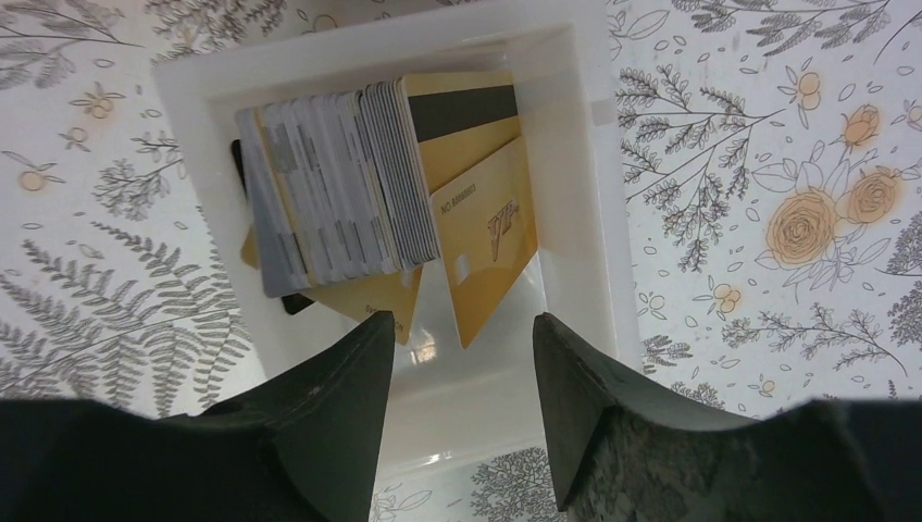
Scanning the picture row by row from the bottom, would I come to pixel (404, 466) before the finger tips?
yes

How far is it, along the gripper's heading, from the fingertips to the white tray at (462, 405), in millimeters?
17

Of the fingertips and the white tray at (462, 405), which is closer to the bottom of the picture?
the white tray at (462, 405)

